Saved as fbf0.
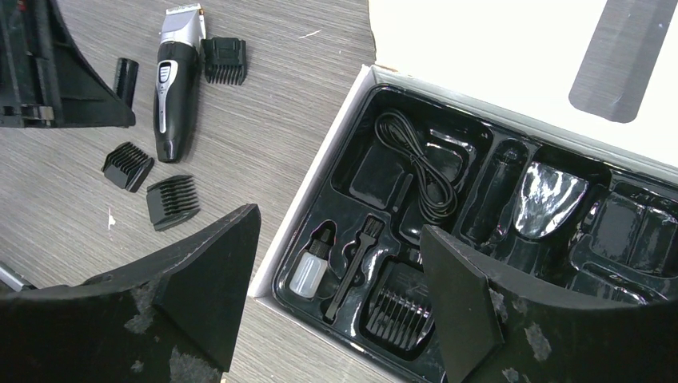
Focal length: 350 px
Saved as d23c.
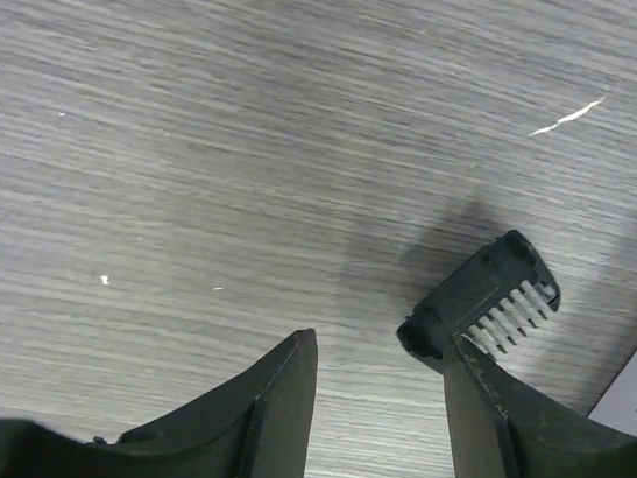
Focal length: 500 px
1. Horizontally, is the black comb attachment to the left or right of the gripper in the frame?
right
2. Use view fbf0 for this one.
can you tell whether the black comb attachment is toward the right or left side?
left
